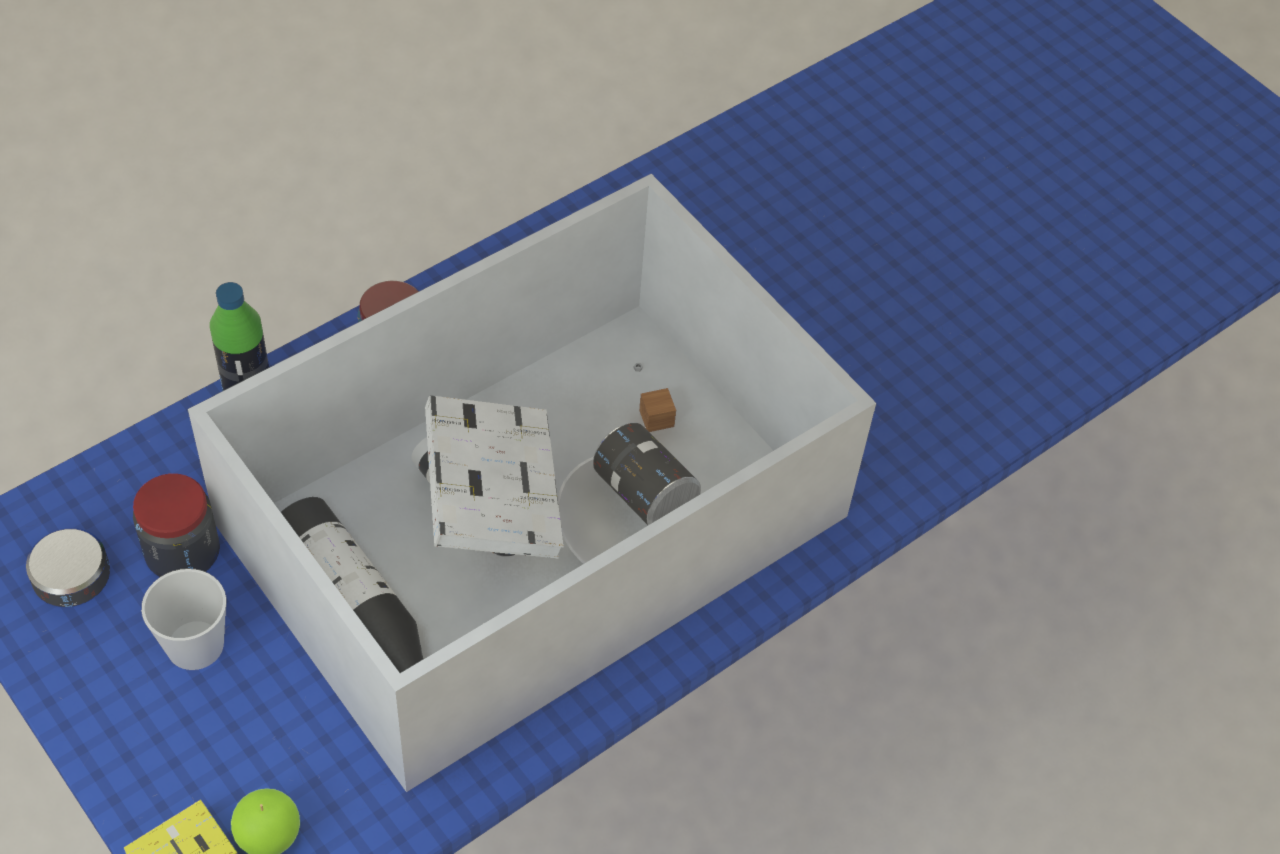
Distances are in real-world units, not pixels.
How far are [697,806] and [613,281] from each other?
79.2cm

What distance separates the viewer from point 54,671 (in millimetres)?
2029

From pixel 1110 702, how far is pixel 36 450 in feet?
5.454

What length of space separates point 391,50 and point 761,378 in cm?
156.4

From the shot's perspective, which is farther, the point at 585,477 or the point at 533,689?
the point at 585,477

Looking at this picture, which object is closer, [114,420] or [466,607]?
[466,607]

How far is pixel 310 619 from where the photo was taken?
6.424ft

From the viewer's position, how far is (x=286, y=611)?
80.43 inches

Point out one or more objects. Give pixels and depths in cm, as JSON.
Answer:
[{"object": "cup", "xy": [187, 617], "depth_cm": 206.1}, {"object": "cube", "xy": [657, 410], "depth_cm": 222.8}]

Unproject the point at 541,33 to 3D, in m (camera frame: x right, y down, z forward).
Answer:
(-0.183, -0.731, 3.530)

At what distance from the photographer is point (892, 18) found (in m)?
3.604

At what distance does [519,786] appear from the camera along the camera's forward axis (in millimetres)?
1979

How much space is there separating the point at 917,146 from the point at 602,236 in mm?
568

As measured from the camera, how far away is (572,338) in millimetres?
2319

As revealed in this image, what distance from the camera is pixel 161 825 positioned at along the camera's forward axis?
190.3 cm

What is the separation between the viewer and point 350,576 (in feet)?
6.644

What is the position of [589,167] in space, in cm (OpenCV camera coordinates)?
(-8.9, -45.6, 333.6)

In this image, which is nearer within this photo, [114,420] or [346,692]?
[346,692]
